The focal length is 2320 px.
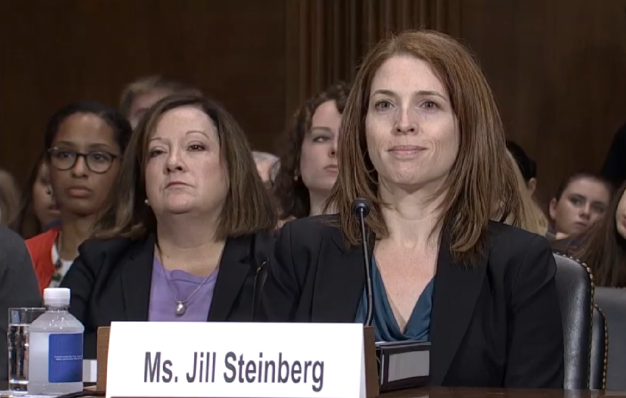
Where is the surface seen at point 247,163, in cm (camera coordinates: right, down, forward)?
(-19, -10, 676)

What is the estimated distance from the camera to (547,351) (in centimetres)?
460

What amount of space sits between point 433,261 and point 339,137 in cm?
51

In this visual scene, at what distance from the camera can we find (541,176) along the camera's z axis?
33.3 feet

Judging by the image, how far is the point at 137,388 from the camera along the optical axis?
10.1 ft

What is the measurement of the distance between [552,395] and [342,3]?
6.21 m

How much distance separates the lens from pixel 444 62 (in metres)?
4.95

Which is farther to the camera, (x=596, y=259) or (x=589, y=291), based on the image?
(x=596, y=259)

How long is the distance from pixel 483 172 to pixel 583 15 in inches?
203

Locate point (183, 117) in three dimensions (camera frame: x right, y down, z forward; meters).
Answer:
(-0.38, -0.23, 6.71)

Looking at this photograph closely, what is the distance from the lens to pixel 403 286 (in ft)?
15.7

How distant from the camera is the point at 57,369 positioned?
394 cm

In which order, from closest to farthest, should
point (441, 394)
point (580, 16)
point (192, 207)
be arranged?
point (441, 394), point (192, 207), point (580, 16)

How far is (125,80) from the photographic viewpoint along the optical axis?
10617 millimetres

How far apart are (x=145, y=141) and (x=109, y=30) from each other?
4114 millimetres

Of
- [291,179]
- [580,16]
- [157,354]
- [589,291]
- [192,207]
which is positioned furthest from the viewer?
[580,16]

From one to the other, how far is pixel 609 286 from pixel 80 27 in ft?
14.1

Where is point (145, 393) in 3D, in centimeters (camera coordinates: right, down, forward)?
(-22, 26, 309)

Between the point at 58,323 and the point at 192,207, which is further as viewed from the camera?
the point at 192,207

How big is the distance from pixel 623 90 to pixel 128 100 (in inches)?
90.7

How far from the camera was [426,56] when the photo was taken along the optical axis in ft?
16.3

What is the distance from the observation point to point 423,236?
4.94 metres
